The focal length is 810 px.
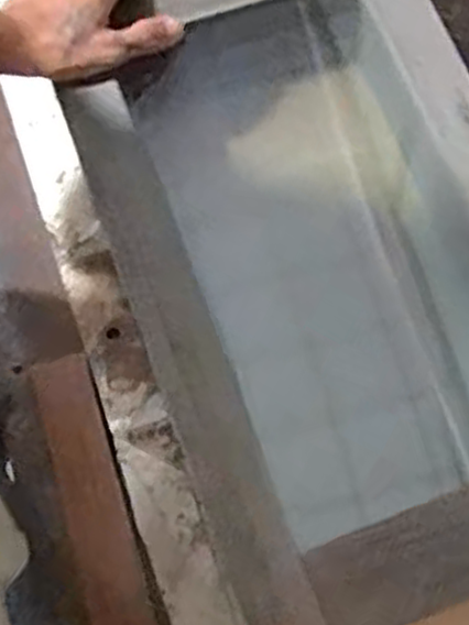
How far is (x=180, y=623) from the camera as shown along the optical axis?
0.583 m

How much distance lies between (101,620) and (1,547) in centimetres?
9.2

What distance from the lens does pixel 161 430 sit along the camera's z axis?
2.100 feet

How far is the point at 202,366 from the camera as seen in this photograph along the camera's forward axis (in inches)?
21.52

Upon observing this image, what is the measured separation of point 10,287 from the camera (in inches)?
28.36

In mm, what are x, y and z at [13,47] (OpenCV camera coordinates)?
(-149, -179, 604)

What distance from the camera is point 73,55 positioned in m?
0.613

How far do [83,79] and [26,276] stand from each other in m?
0.185

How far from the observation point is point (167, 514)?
0.613 meters

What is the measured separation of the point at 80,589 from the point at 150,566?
0.053 m

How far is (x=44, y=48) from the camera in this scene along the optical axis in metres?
0.611

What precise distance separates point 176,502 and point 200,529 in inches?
1.10

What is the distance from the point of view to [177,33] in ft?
2.123

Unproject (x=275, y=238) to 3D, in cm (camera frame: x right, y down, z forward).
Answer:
(3.7, -6.2, 71.0)

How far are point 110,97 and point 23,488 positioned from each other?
300 mm

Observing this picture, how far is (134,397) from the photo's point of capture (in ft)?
2.133

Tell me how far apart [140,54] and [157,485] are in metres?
0.321

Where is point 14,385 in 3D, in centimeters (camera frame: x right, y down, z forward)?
(-17.4, 6.1, 67.5)
